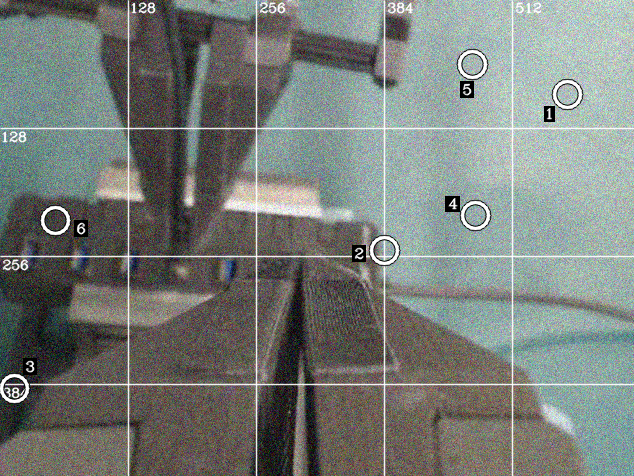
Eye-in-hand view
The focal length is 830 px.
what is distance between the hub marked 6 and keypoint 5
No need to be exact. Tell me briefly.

That's roughly 28 centimeters.

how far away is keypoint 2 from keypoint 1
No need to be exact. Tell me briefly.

Close to 17 centimeters.

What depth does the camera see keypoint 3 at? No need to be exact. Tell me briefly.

Somewhere near 36 centimeters.

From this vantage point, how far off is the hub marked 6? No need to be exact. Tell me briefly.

35 centimeters or so.

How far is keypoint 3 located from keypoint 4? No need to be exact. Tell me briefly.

Roughly 25 centimeters.

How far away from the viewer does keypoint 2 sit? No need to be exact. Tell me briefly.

Depth: 43 centimeters.

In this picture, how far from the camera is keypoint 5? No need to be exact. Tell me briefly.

About 51 centimeters.

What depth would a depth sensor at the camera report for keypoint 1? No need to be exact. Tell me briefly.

51 centimeters or so.

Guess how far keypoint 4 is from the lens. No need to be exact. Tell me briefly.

That's 45 centimeters.

